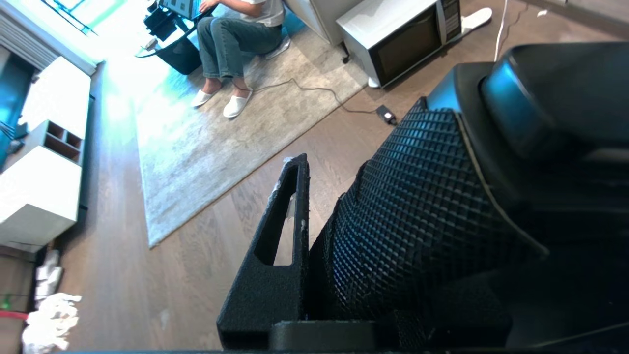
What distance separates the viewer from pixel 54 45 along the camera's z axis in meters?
3.408

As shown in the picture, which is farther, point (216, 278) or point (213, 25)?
point (213, 25)

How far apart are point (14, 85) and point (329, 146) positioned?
3.344 m

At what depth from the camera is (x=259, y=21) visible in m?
2.157

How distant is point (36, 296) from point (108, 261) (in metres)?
0.574

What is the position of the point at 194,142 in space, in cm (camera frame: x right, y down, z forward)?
(-84.5, -26.3, 222.5)

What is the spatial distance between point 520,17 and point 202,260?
80.10 inches

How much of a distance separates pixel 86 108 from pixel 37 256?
5.139ft

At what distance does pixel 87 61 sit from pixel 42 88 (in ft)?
2.688

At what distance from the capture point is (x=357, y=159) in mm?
1569

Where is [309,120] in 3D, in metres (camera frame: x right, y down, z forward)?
(-0.032, -0.351, 1.854)

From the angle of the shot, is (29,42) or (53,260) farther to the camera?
(29,42)

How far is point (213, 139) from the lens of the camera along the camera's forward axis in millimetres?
2148

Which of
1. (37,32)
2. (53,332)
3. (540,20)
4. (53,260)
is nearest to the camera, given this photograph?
(540,20)

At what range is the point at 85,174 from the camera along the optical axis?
2714 mm

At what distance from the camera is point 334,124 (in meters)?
1.770

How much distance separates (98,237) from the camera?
218.0 centimetres

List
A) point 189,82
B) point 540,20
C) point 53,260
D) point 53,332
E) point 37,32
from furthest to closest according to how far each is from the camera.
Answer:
point 37,32 > point 189,82 > point 53,260 > point 53,332 > point 540,20

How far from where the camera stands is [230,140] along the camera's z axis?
2.065m

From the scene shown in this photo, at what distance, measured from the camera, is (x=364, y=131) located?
1655 mm

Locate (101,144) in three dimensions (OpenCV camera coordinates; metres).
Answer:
(-1.945, -0.328, 2.876)

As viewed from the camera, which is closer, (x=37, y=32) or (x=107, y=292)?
(x=107, y=292)

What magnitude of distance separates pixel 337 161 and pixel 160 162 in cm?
138.9
